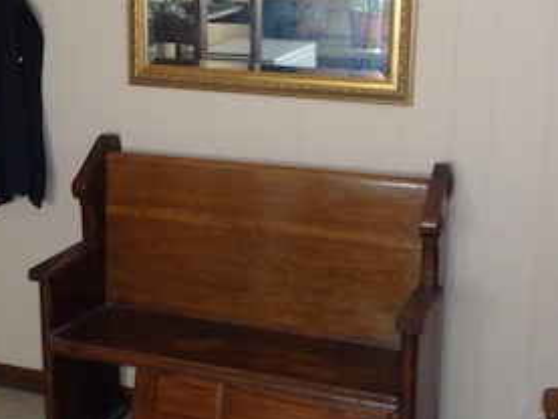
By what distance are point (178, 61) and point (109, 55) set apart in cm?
24

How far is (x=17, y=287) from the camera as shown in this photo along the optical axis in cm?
329

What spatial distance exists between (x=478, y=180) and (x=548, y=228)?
23 cm

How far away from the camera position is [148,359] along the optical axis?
2.65m

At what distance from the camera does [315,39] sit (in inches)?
107

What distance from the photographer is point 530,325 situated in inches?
108

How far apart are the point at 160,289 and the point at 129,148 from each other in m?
0.46

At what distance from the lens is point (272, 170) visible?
2765 millimetres

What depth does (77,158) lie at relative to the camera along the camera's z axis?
10.1 ft

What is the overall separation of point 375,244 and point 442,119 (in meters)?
0.39

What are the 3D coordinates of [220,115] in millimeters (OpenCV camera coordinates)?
(-178, -285, 2886)

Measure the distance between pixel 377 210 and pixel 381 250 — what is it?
112 millimetres

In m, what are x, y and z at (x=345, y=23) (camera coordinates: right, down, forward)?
(0.19, -0.53, 2.68)

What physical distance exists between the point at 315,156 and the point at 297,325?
49cm

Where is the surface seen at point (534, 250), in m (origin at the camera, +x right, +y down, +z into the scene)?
(0.70, 0.11, 2.69)

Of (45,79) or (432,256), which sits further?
(45,79)

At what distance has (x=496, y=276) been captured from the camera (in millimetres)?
2746

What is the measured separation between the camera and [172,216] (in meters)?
2.88

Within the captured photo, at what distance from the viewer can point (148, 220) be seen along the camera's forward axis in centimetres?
291
